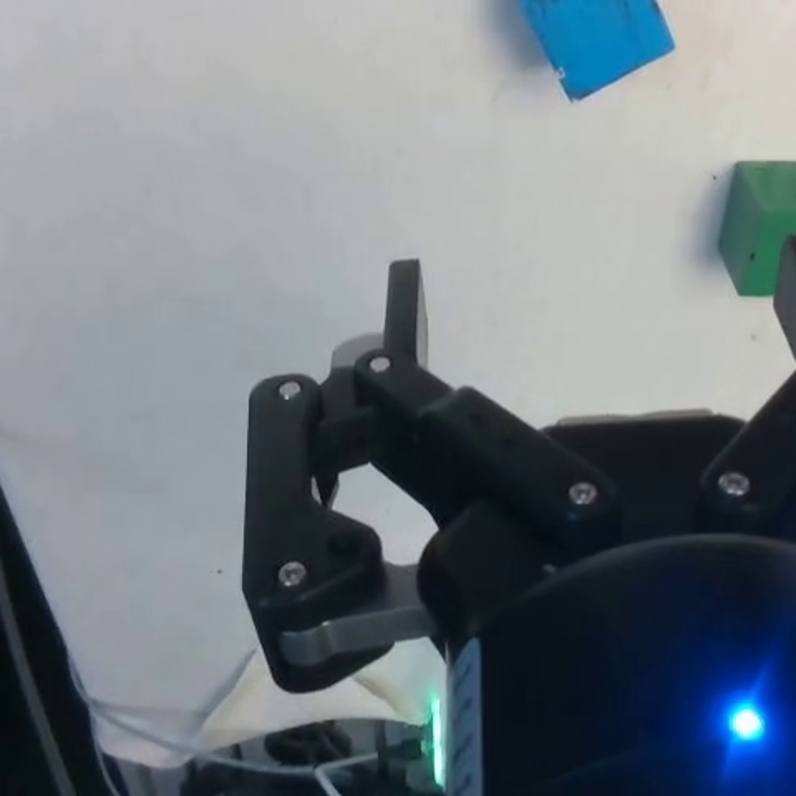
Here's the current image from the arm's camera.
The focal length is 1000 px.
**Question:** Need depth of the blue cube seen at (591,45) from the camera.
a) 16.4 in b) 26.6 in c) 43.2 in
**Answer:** a) 16.4 in

